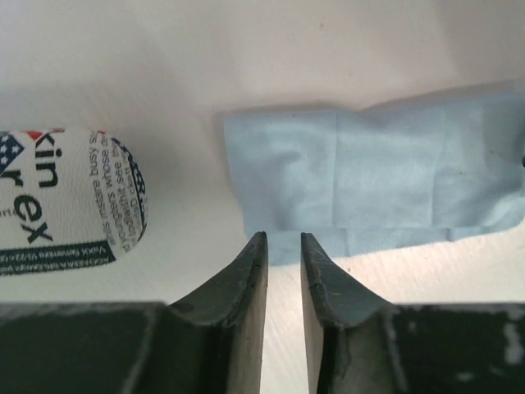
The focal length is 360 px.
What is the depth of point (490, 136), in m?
0.164
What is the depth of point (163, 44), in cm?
15.7
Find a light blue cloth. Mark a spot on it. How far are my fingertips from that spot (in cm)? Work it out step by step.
Where the fingertips would meet: pixel (283, 241), depth ≈ 14.9 cm
Light blue cloth: pixel (399, 176), depth ≈ 16.9 cm
Ahead = object depth - fingertip depth = 16.9 - 14.9 = 2.0 cm
Right of the fingertips ≈ 5.5 cm
Down from the fingertips ≈ -2.8 cm
Distance = √(ahead² + right² + down²) = √(2.0² + 5.5² + (-2.8)²) = 6.5 cm
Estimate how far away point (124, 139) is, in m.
0.165
